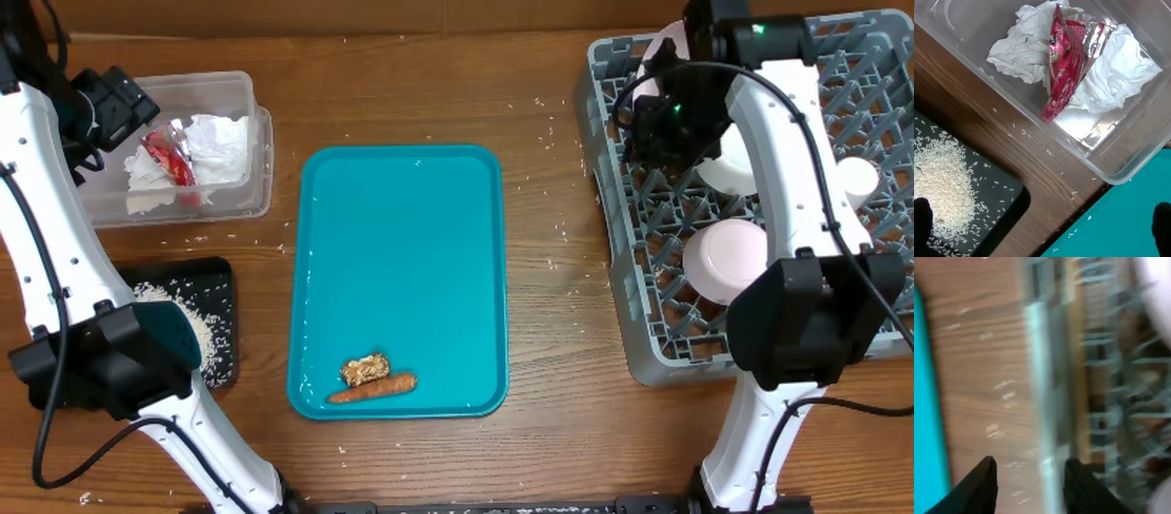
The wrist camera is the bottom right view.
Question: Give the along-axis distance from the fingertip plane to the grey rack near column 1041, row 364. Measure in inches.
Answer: 2.3 inches or so.

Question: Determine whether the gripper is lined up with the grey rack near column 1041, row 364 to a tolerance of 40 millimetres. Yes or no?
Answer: Yes.

